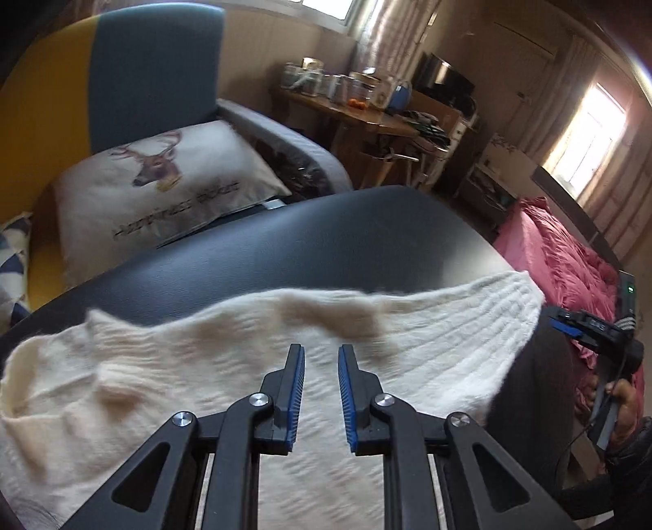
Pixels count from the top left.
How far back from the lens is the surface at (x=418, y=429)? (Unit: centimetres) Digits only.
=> 6.2
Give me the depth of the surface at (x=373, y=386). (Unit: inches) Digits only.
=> 3.5
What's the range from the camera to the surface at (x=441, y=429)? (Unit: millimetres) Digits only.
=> 65
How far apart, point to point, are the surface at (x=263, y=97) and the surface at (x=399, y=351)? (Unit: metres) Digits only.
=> 1.178
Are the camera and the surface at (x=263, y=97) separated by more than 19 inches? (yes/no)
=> Yes.
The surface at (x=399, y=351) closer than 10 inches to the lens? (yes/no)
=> Yes.
